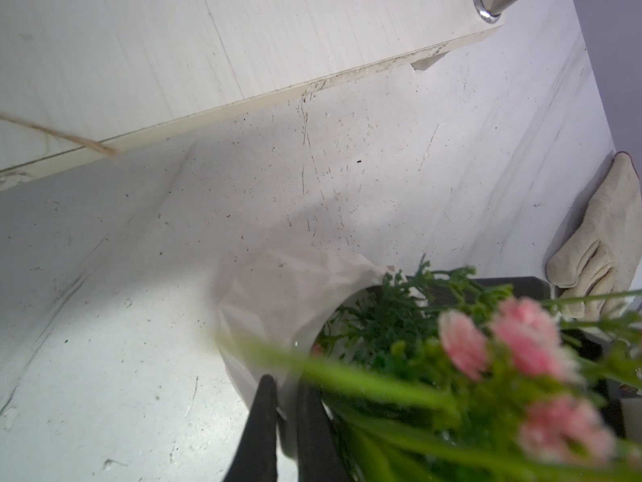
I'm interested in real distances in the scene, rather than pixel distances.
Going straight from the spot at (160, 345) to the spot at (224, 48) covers 16.4 cm.
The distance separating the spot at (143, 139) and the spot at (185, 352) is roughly 12.5 cm.
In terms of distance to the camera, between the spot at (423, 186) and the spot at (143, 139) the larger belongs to the spot at (423, 186).
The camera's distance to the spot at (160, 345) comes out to 16.2 cm.
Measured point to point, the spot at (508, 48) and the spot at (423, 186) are 21.8 cm apart.
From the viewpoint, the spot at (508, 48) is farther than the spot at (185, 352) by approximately 17.6 cm.
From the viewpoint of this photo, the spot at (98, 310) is 14.8 cm away.
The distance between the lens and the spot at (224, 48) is 12.6 cm.
